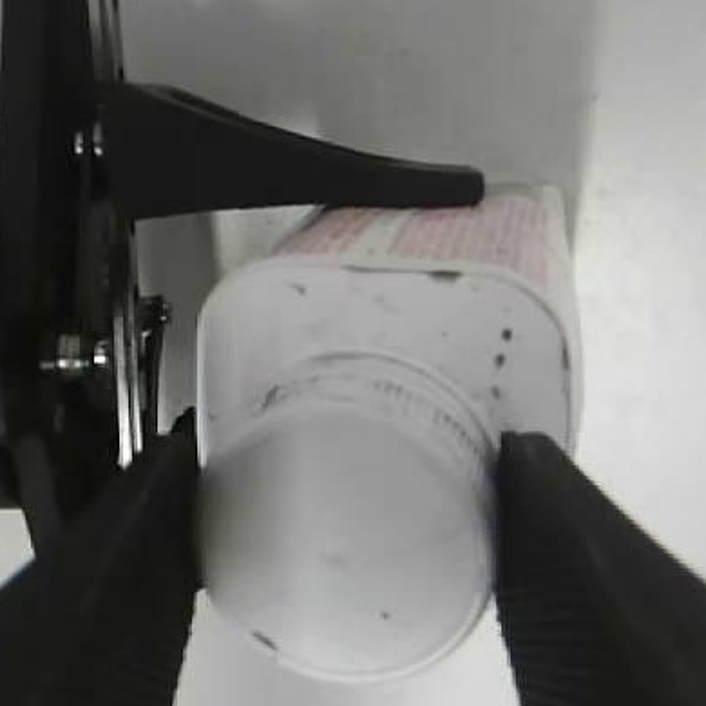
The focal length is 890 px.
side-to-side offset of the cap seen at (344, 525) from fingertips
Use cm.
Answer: left 0.1 cm
